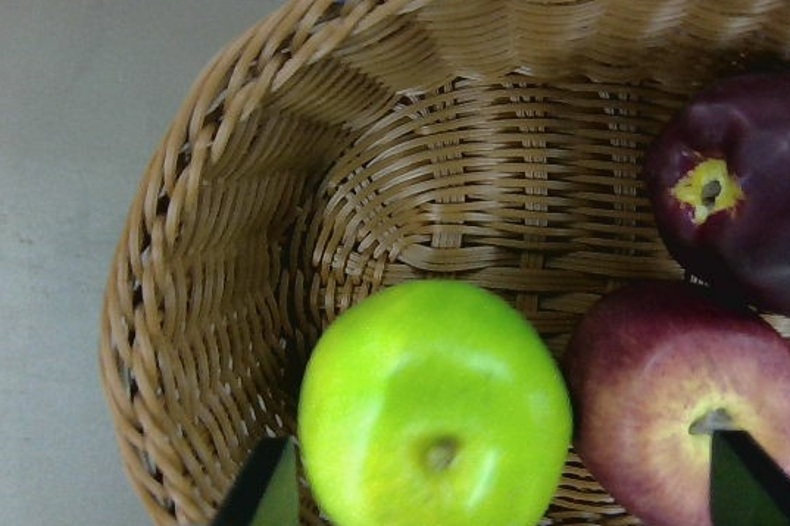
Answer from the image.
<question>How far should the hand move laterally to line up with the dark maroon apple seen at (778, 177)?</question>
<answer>7.9cm to the right.</answer>
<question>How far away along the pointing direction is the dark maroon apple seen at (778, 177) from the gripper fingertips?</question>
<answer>Approx. 3.4cm.</answer>
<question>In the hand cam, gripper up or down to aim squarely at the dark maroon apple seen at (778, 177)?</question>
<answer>Up.</answer>
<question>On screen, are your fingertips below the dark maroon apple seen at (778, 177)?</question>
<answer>Yes.</answer>
